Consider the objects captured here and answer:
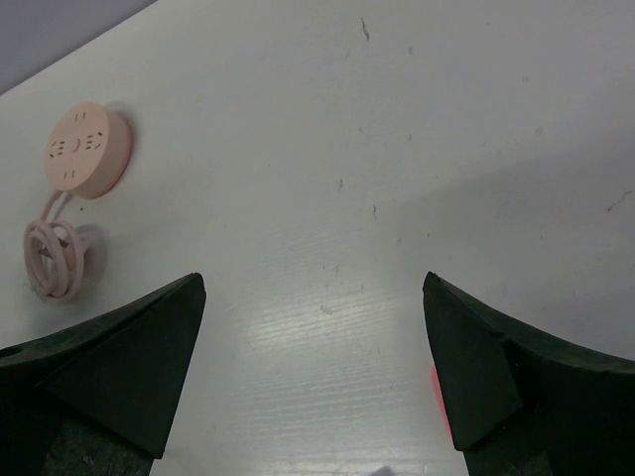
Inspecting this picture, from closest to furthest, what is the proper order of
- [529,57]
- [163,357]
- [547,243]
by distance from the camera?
[163,357], [547,243], [529,57]

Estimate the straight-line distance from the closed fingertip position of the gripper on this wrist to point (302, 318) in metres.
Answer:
0.150

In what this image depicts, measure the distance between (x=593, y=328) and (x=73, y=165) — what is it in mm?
469

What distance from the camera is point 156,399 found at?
0.109 metres

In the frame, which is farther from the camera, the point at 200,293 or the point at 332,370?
the point at 332,370

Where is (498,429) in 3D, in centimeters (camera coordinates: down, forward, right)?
(4.2, 8.3, 3.7)

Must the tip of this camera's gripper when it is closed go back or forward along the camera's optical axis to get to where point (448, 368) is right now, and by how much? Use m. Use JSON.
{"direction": "back", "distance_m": 0.032}

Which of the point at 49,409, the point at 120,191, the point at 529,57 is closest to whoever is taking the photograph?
the point at 49,409

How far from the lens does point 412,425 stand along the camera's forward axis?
0.247m

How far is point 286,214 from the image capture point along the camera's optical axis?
317 mm

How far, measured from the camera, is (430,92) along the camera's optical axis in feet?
0.951

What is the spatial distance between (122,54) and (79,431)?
1.605 feet

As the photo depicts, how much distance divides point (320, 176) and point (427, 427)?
0.637 feet

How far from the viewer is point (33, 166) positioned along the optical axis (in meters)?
0.475

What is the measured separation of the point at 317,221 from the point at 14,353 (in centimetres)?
23.8

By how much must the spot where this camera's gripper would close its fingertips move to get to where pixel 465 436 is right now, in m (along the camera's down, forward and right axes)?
(0.035, -0.046, 0.043)

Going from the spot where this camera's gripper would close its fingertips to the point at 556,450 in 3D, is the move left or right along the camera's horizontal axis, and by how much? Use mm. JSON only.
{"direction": "right", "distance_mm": 44}

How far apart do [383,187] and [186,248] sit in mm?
186

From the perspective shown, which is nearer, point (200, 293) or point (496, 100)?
point (200, 293)

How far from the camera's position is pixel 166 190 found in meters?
0.377

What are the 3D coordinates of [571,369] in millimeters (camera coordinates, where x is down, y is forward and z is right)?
(22, 63, 40)

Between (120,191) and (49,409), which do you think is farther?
(120,191)

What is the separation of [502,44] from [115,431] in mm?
314

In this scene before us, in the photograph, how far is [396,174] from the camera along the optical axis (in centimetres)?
28.7

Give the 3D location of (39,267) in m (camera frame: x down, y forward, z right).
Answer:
(0.033, 0.408, -0.303)

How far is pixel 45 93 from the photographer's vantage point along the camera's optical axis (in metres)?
0.498

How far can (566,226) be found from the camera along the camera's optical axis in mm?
236
